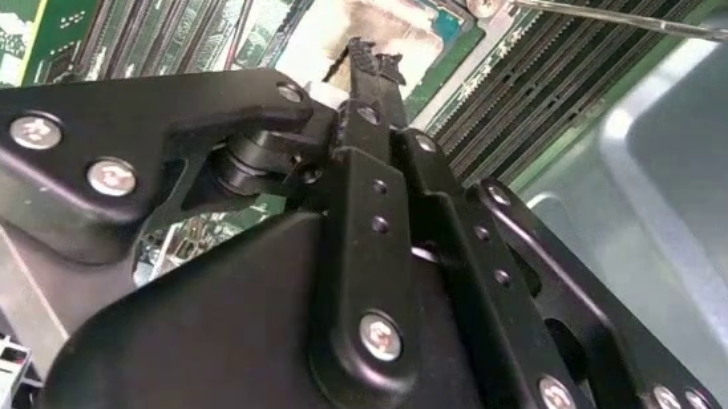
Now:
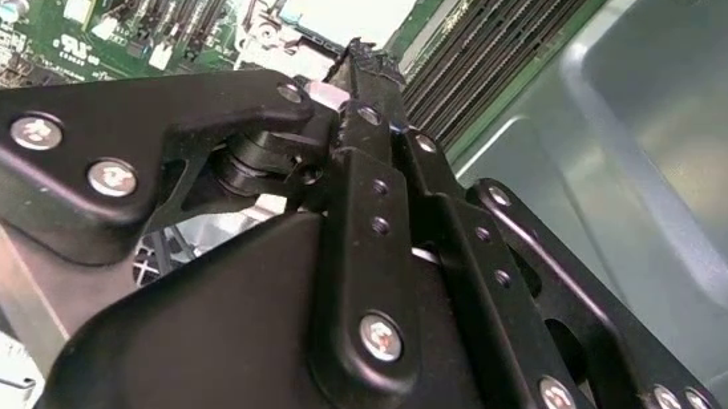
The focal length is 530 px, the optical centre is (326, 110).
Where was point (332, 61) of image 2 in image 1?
hidden
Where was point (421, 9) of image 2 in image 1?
[434, 74]
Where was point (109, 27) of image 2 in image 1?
hidden
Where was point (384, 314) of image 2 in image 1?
on the gripper
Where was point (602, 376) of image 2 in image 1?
on the gripper
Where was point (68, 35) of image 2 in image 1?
hidden
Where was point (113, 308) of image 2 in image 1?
on the gripper
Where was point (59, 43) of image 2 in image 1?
out of view
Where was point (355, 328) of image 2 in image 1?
on the gripper
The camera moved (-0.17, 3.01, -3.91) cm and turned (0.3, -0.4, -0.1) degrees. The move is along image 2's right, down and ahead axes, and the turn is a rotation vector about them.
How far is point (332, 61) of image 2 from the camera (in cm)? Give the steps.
Same point in image 1: hidden, so can't triangulate
Depth by eye ≈ 22.6 cm
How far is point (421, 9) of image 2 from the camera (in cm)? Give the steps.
Same point in image 1: (434, 74)
Lens distortion: small
With the camera's turn undone = (434, 74) rotated by (-0.3, 0.4, 0.1) degrees = (438, 77)
Shift in y = 77 - 9 = 68 px
Pixels from centre = 77 - 110 = -33 px
Depth = (focal length * move down - pixels from centre * move ahead) / shift = (530 * 3.01 - (-33) * (-3.91)) / 68 = (1595.3 - 129.03) / 68 = 1466.27 / 68 = 21.6 cm
